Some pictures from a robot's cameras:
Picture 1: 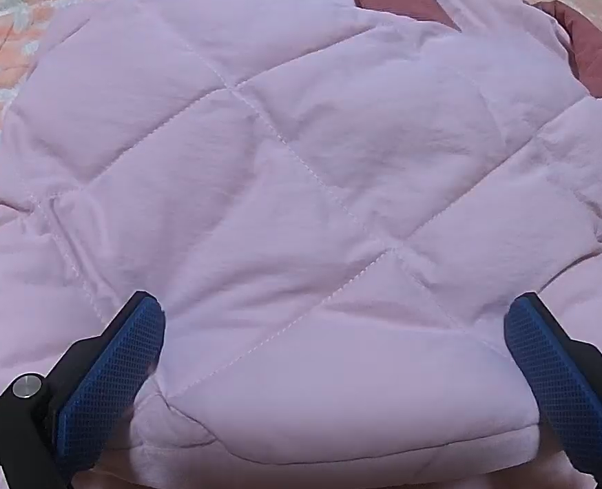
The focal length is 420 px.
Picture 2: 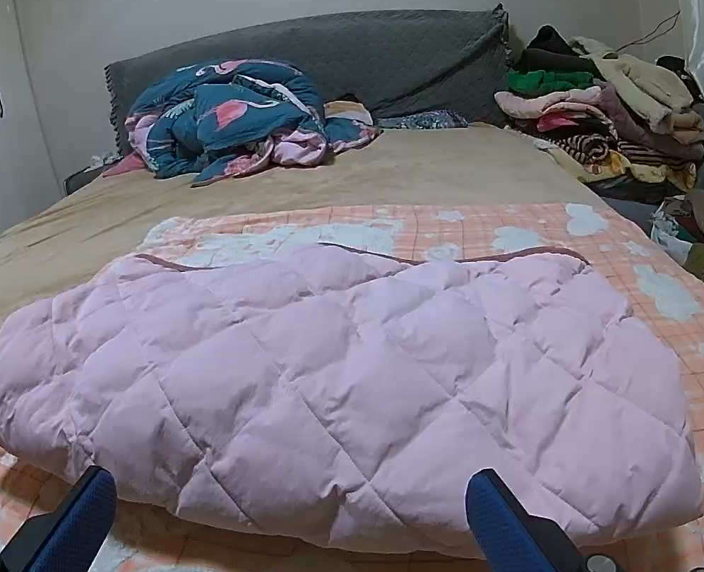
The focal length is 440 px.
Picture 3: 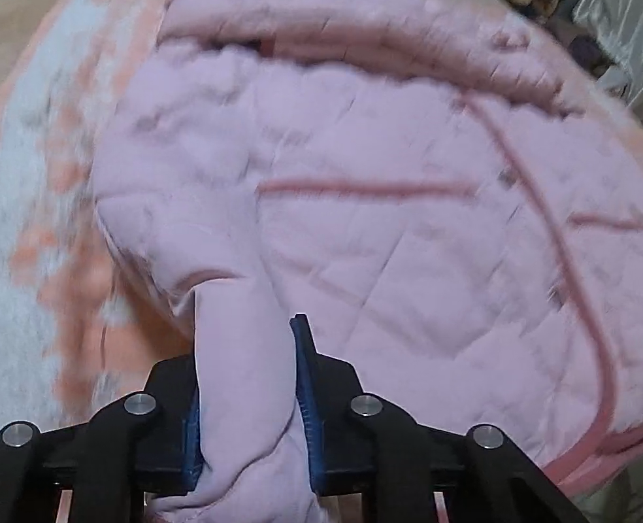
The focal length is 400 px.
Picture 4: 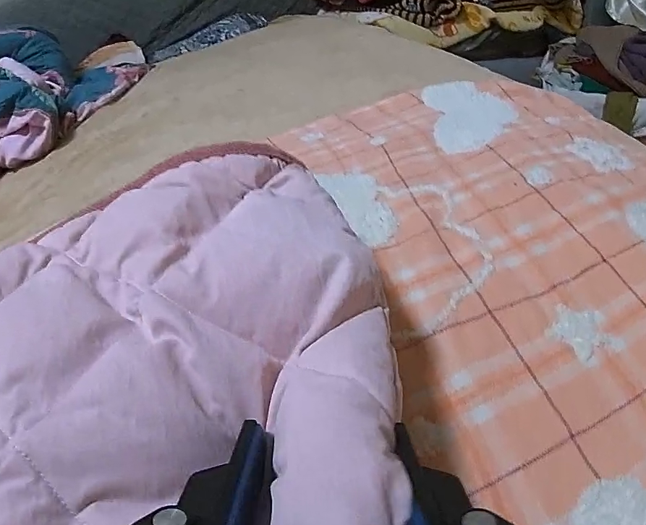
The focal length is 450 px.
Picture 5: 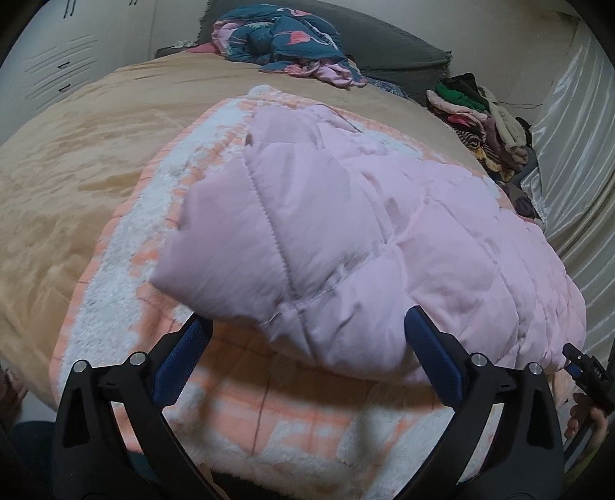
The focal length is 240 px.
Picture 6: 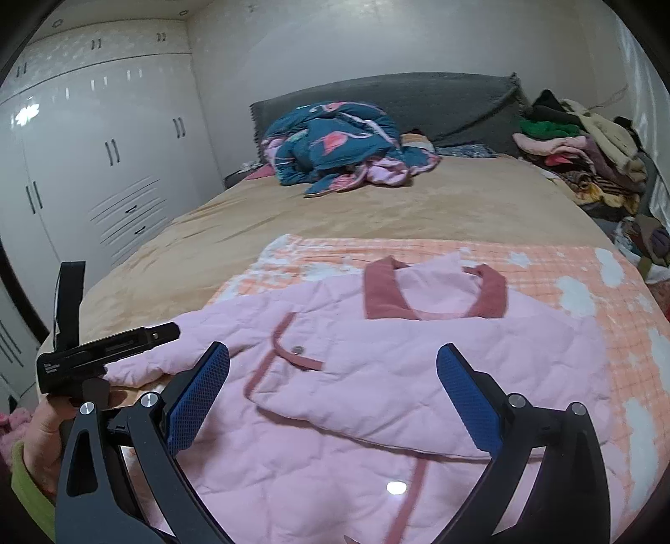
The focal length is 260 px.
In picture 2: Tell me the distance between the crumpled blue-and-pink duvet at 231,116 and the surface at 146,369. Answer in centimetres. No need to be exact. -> Going straight from the crumpled blue-and-pink duvet at 231,116 to the surface at 146,369 covers 124 cm.
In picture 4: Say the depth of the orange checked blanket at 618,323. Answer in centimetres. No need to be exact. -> In camera coordinates, the orange checked blanket at 618,323 has a depth of 18 cm.
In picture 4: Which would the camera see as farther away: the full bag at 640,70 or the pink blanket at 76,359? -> Of the full bag at 640,70 and the pink blanket at 76,359, the camera is farther from the full bag.
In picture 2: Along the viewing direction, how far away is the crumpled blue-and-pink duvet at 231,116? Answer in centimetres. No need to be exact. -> The estimated depth of the crumpled blue-and-pink duvet at 231,116 from the camera is 132 cm.
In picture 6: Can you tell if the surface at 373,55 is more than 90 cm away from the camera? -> yes
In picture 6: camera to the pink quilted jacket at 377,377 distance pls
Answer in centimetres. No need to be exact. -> The pink quilted jacket at 377,377 sits 24 cm from the camera.
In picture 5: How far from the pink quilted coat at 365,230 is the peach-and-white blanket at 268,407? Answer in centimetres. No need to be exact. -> The distance from the peach-and-white blanket at 268,407 to the pink quilted coat at 365,230 is 14 cm.
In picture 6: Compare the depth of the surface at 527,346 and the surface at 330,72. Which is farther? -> From the camera's viewpoint, the farther of the surface at 527,346 and the surface at 330,72 is the surface at 330,72.
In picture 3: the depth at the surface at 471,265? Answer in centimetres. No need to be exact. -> The surface at 471,265 has a depth from the camera of 21 cm.
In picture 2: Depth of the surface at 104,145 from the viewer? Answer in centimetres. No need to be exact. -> The scene depth at the surface at 104,145 is 239 cm.
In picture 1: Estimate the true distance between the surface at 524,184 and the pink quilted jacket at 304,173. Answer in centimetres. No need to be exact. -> The distance separating the surface at 524,184 and the pink quilted jacket at 304,173 is roughly 7 cm.
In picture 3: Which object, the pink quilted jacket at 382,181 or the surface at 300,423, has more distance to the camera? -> Between the pink quilted jacket at 382,181 and the surface at 300,423, the object deeper in the scene is the pink quilted jacket at 382,181.
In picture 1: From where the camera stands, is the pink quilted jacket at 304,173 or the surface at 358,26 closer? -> Looking at the pink quilted jacket at 304,173 and the surface at 358,26, what sits nearer the lens is the pink quilted jacket at 304,173.
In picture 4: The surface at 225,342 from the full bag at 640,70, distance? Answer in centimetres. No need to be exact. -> The actual distance between the surface at 225,342 and the full bag at 640,70 is close to 127 cm.
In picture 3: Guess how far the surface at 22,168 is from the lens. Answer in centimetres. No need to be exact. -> Measured from the camera, the surface at 22,168 is 20 cm away.
